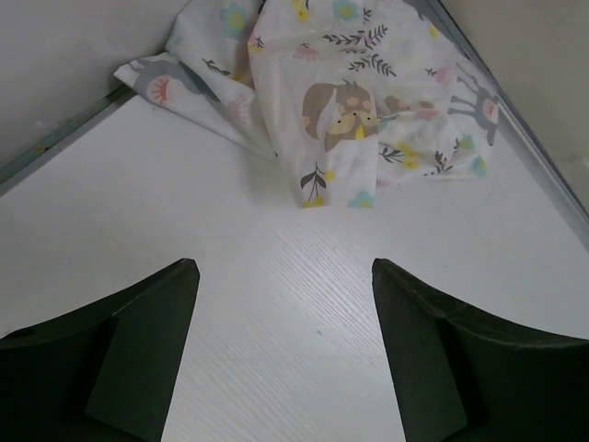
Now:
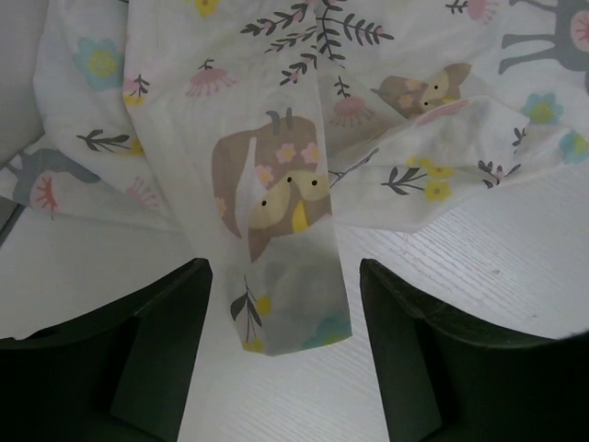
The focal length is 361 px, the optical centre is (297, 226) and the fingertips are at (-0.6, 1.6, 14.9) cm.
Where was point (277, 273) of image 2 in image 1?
[341, 159]
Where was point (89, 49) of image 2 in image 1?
[233, 9]
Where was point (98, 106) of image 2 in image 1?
[217, 47]
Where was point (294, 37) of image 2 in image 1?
[354, 50]
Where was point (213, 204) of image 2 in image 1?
[300, 120]
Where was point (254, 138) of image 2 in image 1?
[335, 89]
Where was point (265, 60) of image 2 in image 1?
[340, 55]
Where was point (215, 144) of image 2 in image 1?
[311, 85]
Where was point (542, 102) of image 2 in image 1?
[466, 138]
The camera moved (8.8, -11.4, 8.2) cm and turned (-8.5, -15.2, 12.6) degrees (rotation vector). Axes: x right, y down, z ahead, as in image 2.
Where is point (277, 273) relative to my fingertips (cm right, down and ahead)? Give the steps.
Match in image 1: (341, 159)
Lens distortion: small
Without the rotation = (341, 159) rotated by (8.5, 15.2, -12.6) degrees = (423, 75)
Disparity in y = 75 - 273 = -198 px
Pixels from centre = 75 - 226 = -151 px
Depth = (focal length × move down - pixels from centre × move ahead) / disparity = (361 × (-11.4) - (-151) × 8.2) / (-198) = (-4115.4 - (-1238.2)) / (-198) = -2877.2 / (-198) = 14.5 cm
Right of the camera = (x - centre x) × depth / focal length = (277 - 297) × 14.5 / 361 = -0.8 cm
Down from the camera = (y - centre y) × depth / focal length = (273 - 226) × 14.5 / 361 = 1.9 cm
Offset = (right, down, depth) - fingertips = (-0.8, 1.9, 14.5) - (-0.6, 1.6, 14.9) = (-0.2, 0.3, -0.4) cm
Between the fingers? yes
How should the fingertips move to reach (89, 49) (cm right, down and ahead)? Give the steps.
Match in image 1: (233, 9)
Lens distortion: small
Without the rotation = (233, 9) rotated by (8.5, 15.2, -12.6) degrees = (272, -52)
Disparity in x = 272 - 89 = 183 px
Pixels from centre = 272 - 297 = -25 px
Depth = (focal length × move right - pixels from centre × move ahead) / disparity = (361 × 8.8 - (-25) × 8.2) / 183 = (3176.8 - (-205)) / 183 = 3381.8 / 183 = 18.5 cm
Right of the camera ≈ -10.8 cm
Down from the camera ≈ -9.2 cm
Offset = (right, down, depth) - fingertips = (-10.8, -9.2, 18.5) - (-0.6, 1.6, 14.9) = (-10.2, -10.8, 3.6) cm
Between the fingers? no
